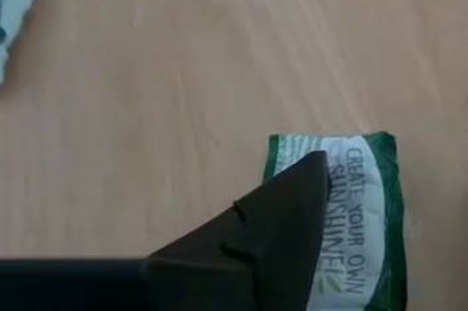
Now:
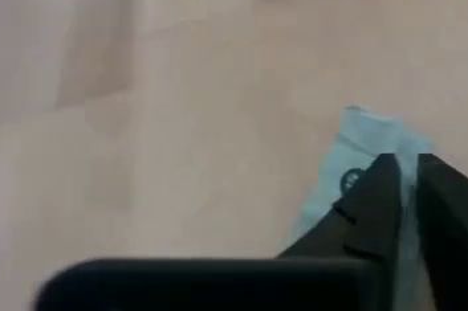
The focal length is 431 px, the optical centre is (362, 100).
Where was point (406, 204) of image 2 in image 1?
on the gripper
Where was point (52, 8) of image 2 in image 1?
out of view
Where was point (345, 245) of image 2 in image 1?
on the gripper
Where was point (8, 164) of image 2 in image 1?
out of view
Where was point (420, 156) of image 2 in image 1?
on the gripper
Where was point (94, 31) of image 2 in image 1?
out of view
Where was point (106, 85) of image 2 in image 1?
out of view
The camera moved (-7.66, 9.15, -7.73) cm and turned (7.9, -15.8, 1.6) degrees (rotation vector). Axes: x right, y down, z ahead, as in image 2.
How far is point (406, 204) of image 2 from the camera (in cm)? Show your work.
Same point in image 1: it moves with the camera, so can't triangulate
Depth by eye ≈ 10.6 cm
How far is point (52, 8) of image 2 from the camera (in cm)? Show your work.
Same point in image 1: out of view, so can't triangulate
Depth by eye ≈ 16.2 cm
